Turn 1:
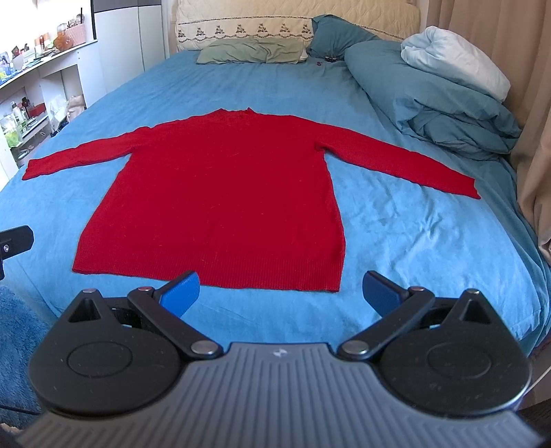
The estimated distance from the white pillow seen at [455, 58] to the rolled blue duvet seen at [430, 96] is 153 mm.
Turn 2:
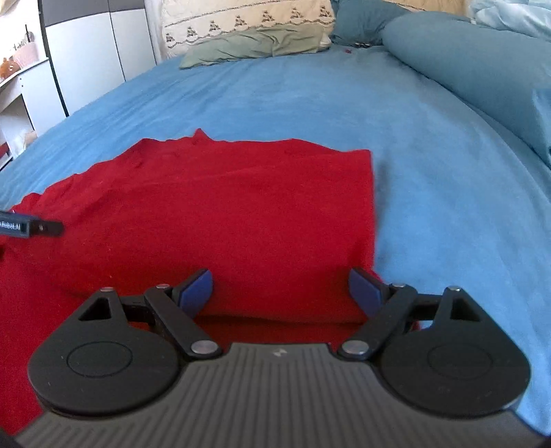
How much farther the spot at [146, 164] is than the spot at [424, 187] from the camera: 50 mm.
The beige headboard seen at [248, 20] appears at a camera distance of 1012 mm.
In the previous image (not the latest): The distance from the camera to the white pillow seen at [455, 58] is 488 mm.
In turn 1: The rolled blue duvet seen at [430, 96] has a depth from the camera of 576 mm.
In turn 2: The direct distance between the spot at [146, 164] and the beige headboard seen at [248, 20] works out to 1218 mm.
